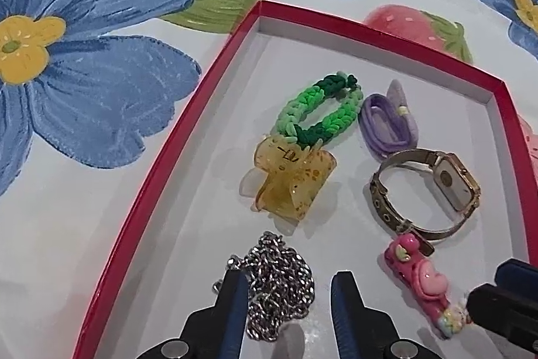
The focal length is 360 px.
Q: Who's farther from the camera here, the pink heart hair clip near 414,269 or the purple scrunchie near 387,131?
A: purple scrunchie
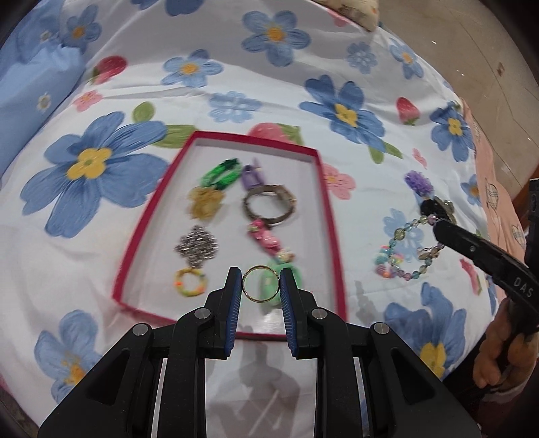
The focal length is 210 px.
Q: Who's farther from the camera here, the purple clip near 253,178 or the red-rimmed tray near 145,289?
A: purple clip
